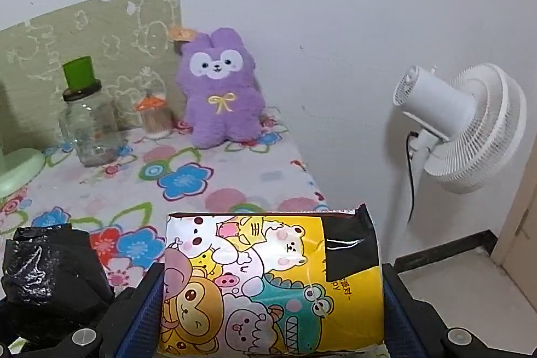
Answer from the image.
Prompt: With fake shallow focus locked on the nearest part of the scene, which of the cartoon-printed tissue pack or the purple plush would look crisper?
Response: the cartoon-printed tissue pack

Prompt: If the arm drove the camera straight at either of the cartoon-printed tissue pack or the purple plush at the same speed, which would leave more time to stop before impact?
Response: the purple plush

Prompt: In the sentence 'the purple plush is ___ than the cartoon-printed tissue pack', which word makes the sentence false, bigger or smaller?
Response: smaller

